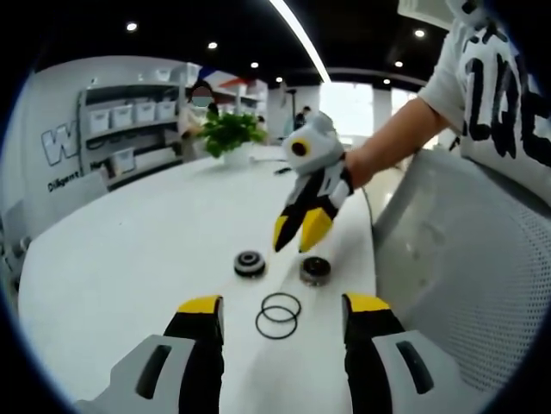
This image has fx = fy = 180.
<question>What is the range offset of pixel (192, 159) behind pixel (195, 293) (meters)? A rough figure will do.</question>
<answer>1.22m</answer>
<question>Where along the depth axis is pixel (368, 98), counting from the camera (meters)? A rough figure will do.</question>
<answer>3.64m</answer>
<question>Who's farther from the camera here, pixel (291, 249) or pixel (246, 142)?</question>
<answer>Pixel (246, 142)</answer>
